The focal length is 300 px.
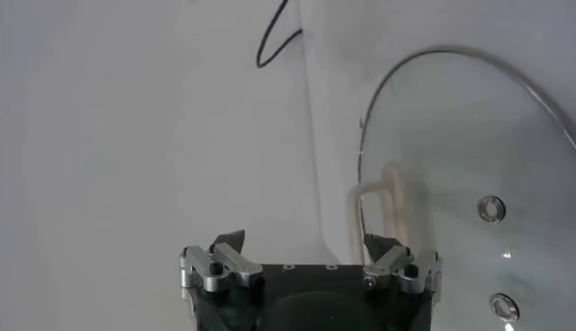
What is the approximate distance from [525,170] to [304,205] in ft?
1.693

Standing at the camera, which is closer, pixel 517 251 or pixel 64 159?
pixel 517 251

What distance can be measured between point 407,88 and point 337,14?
212 millimetres

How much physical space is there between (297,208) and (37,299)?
0.556 metres

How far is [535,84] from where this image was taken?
0.485 ft

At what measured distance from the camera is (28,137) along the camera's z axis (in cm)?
56.4

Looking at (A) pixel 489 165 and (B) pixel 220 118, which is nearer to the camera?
(A) pixel 489 165

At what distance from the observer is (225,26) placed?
0.611 meters

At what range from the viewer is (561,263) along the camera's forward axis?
147 millimetres

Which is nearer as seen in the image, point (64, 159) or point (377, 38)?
point (377, 38)

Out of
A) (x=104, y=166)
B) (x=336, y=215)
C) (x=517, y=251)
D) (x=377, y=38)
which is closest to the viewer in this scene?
(x=517, y=251)

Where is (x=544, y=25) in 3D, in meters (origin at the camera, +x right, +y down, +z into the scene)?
(0.122, -0.068, 0.141)

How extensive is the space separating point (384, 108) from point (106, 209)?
0.571m

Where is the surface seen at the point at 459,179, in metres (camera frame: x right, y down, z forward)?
(0.121, 0.009, 0.209)

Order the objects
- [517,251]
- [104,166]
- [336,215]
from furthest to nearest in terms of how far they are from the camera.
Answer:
[104,166], [336,215], [517,251]

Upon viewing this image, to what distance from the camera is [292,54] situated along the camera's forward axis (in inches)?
25.11

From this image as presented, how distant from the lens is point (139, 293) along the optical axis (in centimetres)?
61.5

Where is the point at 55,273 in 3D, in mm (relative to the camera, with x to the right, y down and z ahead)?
(-472, 216, 590)

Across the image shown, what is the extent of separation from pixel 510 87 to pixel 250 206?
21.30 inches

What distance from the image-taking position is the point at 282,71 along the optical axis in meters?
0.637

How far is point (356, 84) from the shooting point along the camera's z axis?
374 mm

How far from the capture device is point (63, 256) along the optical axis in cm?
59.0

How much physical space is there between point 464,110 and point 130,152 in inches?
23.30
